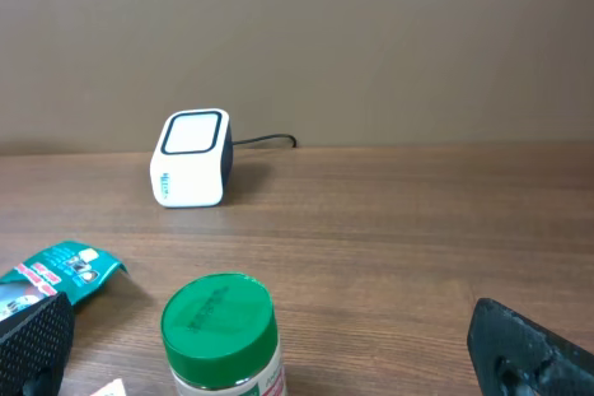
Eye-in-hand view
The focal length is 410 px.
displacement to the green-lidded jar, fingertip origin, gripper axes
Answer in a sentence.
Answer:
You'd move 2.9cm to the left, 10.3cm down and 9.7cm forward.
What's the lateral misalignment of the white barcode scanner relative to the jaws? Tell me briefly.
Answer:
Maybe 9.8cm to the left.
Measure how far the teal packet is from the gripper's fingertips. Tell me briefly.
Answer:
Approximately 33.4cm.
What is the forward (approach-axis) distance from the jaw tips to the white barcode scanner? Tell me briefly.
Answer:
Close to 38.1cm.
